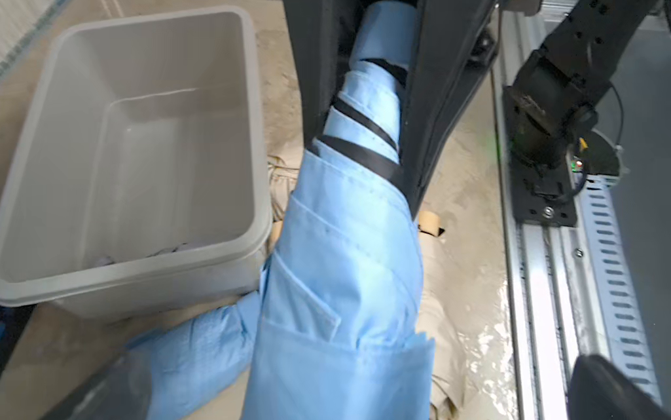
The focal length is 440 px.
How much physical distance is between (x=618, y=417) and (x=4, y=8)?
2.804 ft

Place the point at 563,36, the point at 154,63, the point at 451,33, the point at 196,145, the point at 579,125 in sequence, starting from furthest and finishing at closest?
the point at 196,145 > the point at 154,63 > the point at 579,125 > the point at 563,36 > the point at 451,33

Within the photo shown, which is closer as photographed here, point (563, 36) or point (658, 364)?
point (563, 36)

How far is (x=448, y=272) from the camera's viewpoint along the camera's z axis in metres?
0.489

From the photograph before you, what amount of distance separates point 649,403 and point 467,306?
0.396 metres

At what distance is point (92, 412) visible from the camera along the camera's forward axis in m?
0.080

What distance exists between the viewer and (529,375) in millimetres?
441

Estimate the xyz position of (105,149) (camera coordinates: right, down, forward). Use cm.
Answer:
(-27.5, -7.3, 54.4)

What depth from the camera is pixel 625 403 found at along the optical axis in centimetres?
9.0

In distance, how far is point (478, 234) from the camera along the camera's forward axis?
0.507 meters

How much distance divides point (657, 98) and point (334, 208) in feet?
2.184

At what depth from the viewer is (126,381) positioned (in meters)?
0.089

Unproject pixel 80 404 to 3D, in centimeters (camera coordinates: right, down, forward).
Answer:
(-4.1, 2.8, 8.1)

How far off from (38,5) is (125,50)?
350 millimetres

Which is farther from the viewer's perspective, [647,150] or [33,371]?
[647,150]

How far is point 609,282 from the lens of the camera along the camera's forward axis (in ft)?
1.555

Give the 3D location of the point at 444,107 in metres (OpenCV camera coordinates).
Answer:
(0.033, -0.029, 0.128)

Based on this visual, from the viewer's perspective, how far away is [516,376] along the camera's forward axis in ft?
1.458

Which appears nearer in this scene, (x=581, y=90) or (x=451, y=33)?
(x=451, y=33)

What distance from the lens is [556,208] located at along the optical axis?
50.5cm

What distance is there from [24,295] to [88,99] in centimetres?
24.7

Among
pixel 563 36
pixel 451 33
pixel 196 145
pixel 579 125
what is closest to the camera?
pixel 451 33

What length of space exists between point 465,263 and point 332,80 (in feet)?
1.293
